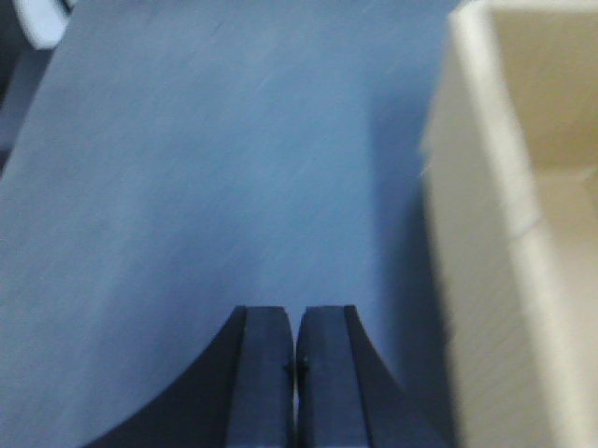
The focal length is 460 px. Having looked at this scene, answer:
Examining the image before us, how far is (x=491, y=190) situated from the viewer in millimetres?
265

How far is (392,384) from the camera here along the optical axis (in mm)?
83

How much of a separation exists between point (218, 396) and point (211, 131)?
0.490m

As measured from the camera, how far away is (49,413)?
384 millimetres

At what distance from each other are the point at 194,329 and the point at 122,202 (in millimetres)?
170

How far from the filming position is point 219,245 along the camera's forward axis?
46.2cm

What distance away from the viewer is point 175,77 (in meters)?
0.603

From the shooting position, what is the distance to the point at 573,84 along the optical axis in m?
0.341

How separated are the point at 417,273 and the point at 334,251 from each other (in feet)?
0.260

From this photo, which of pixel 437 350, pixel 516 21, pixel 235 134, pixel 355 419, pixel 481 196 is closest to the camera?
pixel 355 419

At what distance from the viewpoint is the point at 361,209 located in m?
0.477

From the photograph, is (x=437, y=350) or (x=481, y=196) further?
(x=437, y=350)

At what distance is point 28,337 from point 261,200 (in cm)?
25.0

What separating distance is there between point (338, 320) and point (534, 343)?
0.503ft

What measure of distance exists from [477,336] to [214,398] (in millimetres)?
272

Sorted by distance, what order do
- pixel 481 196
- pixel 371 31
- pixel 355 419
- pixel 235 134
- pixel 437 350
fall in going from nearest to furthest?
pixel 355 419, pixel 481 196, pixel 437 350, pixel 235 134, pixel 371 31

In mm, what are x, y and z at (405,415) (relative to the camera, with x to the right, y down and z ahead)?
(19, 34, 74)

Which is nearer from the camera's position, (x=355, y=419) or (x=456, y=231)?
(x=355, y=419)

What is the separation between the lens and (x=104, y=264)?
0.458 meters

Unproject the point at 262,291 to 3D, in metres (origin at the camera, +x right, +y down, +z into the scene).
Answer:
(-0.024, 0.082, 0.433)

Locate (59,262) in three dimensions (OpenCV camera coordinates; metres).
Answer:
(-0.226, 0.058, 0.462)

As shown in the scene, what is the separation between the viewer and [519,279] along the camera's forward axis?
0.749 ft

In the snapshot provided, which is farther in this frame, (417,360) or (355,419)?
(417,360)
